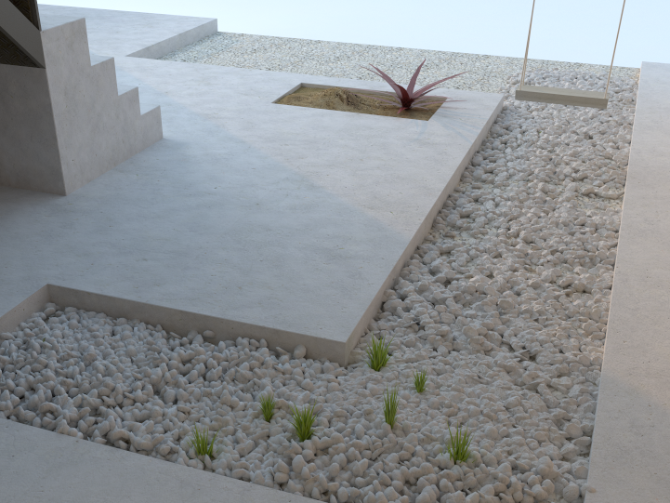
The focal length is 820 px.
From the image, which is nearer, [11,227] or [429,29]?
[11,227]

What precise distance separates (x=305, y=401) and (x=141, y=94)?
3500mm

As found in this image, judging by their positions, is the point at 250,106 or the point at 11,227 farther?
the point at 250,106

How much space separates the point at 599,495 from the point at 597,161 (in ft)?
9.45

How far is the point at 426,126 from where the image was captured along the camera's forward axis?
498 centimetres

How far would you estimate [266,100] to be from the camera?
5.42 m

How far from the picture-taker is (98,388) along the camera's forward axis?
2606 millimetres

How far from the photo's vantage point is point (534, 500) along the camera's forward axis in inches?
88.1

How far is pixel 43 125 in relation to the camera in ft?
12.4

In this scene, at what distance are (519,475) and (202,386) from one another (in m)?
1.05

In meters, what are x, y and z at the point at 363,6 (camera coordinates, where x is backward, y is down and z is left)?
(-12.92, -3.61, -0.42)

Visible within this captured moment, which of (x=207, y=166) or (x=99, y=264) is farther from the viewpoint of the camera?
(x=207, y=166)

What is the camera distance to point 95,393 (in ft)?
8.34

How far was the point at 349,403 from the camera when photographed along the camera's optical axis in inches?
101

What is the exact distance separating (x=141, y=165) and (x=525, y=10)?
9834 millimetres

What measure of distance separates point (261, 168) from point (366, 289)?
4.56 feet

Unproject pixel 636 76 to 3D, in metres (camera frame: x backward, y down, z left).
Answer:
(-6.62, -1.32, -2.30)

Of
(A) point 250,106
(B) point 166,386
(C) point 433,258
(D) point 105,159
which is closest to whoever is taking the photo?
(B) point 166,386

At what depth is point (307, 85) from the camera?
19.2 ft

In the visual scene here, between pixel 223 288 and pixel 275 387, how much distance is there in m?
0.58

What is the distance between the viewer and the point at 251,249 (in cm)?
341

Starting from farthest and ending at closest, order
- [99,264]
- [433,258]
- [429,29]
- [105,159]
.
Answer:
1. [429,29]
2. [105,159]
3. [433,258]
4. [99,264]

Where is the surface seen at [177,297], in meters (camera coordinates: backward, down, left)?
(-3.03, 0.17, 0.58)
